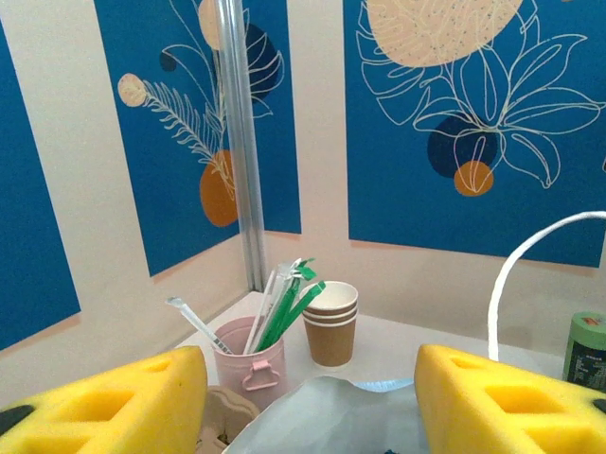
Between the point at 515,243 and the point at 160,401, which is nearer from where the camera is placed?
the point at 160,401

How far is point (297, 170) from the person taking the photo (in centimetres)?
78.4

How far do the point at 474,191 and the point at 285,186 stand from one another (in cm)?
37.6

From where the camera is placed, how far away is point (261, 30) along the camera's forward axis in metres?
0.73

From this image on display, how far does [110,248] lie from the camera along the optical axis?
0.57 metres

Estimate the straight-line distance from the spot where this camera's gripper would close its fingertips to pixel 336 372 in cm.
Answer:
50.8

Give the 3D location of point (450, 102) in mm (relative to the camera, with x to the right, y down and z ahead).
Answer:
(242, -204, 610)

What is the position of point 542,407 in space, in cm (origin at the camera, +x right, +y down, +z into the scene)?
(4.3, 3.3, 6.7)

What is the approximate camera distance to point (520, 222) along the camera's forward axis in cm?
60.7

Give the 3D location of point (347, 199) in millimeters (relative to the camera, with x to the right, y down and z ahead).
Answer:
(89, -55, 746)

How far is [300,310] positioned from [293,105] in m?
0.45

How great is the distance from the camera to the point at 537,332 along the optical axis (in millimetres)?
639

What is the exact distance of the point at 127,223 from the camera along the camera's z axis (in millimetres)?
598

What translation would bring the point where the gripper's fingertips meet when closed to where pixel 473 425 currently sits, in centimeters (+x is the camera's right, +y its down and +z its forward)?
(2.7, -0.1, -3.1)

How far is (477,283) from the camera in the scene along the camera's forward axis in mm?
667

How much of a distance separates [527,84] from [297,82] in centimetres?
39.6

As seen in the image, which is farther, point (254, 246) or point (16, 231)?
point (254, 246)

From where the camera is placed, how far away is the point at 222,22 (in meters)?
0.73

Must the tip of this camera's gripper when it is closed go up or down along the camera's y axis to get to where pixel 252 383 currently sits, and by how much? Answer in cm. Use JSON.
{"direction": "down", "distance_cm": 15.4}

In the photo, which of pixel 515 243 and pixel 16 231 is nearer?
pixel 16 231

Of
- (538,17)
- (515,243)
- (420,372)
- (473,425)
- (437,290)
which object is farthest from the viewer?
(437,290)

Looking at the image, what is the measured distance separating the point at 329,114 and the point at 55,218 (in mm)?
488

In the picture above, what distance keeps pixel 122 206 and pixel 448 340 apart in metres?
0.58

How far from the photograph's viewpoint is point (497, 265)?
64.1 cm

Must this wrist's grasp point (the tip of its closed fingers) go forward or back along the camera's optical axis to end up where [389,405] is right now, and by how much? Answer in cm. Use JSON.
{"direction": "forward", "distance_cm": 8.3}

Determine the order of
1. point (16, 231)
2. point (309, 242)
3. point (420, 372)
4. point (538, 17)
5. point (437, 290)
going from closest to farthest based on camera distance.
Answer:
1. point (420, 372)
2. point (16, 231)
3. point (538, 17)
4. point (437, 290)
5. point (309, 242)

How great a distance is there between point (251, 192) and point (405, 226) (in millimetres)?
345
